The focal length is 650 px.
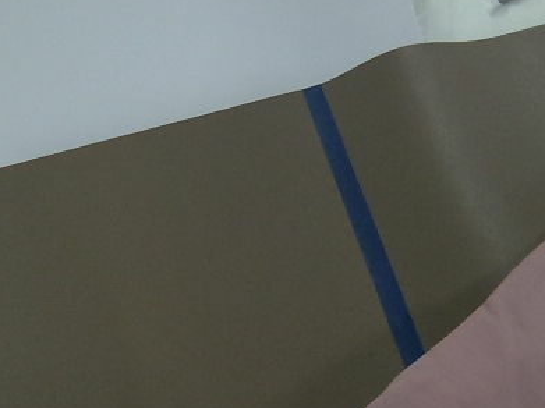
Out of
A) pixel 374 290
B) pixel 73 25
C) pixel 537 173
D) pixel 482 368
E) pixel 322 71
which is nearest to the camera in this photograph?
pixel 482 368

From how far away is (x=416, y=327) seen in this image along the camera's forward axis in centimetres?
27.7

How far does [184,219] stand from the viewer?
31.0cm

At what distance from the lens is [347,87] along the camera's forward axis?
1.112ft

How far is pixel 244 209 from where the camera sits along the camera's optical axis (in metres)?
0.310

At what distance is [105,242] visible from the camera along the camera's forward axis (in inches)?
12.07

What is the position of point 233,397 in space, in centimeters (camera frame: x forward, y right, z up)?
(26.7, -1.6, -8.1)

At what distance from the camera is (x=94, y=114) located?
0.463 meters

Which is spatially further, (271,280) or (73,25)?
(73,25)

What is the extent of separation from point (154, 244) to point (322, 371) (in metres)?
0.099

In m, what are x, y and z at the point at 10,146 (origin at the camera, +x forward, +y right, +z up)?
(0.454, -0.184, 0.040)

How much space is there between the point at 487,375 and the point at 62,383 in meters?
0.180

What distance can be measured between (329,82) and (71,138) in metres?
0.204

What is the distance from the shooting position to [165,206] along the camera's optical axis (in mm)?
314

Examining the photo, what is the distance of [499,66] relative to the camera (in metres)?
0.340

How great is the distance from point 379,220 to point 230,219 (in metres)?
0.070

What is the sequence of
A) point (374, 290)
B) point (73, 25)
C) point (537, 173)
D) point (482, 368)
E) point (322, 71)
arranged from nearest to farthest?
point (482, 368)
point (374, 290)
point (537, 173)
point (322, 71)
point (73, 25)

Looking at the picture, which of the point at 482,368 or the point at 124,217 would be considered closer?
the point at 482,368

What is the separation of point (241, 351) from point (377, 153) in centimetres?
11.7

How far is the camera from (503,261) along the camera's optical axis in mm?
289

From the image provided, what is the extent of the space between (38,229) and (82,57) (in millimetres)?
216

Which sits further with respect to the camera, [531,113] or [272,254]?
[531,113]

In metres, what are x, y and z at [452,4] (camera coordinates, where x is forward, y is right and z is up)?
(0.501, 0.134, 0.148)
